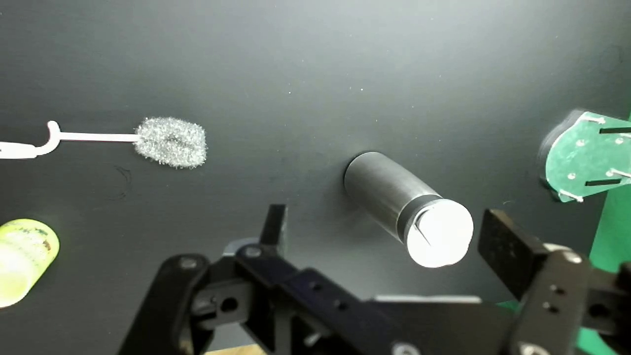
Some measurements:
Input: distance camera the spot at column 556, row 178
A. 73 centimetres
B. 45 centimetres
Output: A. 73 centimetres
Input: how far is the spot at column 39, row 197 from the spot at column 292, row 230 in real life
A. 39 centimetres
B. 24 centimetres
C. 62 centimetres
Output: A. 39 centimetres
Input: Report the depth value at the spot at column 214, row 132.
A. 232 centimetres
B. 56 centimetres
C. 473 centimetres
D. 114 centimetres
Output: B. 56 centimetres
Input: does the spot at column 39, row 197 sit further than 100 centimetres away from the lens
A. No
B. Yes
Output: A. No
